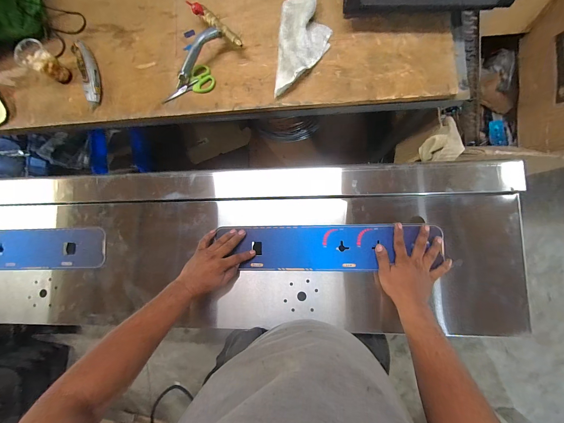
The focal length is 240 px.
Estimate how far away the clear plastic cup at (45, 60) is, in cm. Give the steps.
Edge pixels: (13, 50), (72, 76)
Actual span parallel to the image plane ≈ 14.4 cm
Span in pixels = √((72 − 13)² + (76 − 50)²) = 64 px
Depth = focal length × actual span ÷ span in pixels = 240 × 14.4 ÷ 64 = 54.0 cm
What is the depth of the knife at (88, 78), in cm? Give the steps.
Edge pixels: (79, 40), (98, 106)
Actual span parallel to the image plane ≈ 16.1 cm
Span in pixels = √((98 − 79)² + (106 − 40)²) = 69 px
Depth = focal length × actual span ÷ span in pixels = 240 × 16.1 ÷ 69 = 56.0 cm
